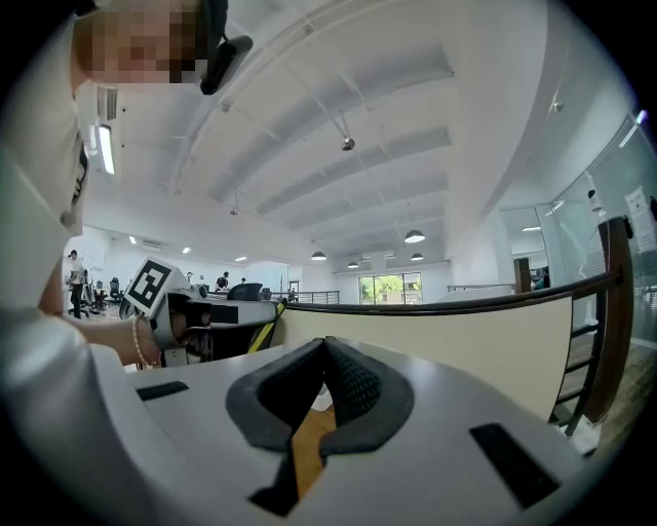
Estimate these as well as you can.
- Which is nearer to the camera, would you say: point (373, 232) or point (228, 146)?
= point (228, 146)
- How far from the camera would you say point (355, 181) is? (in meters) Just the number.
= 3.59
- How far into the scene is point (375, 212), counting from the camera? (in meters) Just the number.
= 4.72
- What's the depth of point (210, 153) in this frame? (in meters) Just the number.
= 2.29
- Tell me the distance between point (355, 181) and point (228, 146). (in meters) Just the number.
= 2.92
- Of the two, point (376, 202) and point (431, 306), which is closest to the camera?
= point (431, 306)
